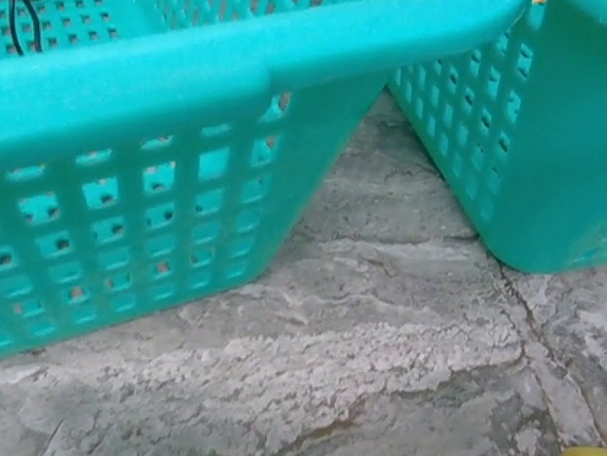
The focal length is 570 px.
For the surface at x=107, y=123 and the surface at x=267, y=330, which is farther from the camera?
surface at x=267, y=330
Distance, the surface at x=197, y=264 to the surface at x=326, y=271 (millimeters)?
53
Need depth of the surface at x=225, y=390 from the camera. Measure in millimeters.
153
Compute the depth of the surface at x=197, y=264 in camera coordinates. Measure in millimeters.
144
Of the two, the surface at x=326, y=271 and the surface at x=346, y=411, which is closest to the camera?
surface at x=346, y=411
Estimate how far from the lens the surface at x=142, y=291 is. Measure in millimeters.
144
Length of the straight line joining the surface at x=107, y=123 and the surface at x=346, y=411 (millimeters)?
114
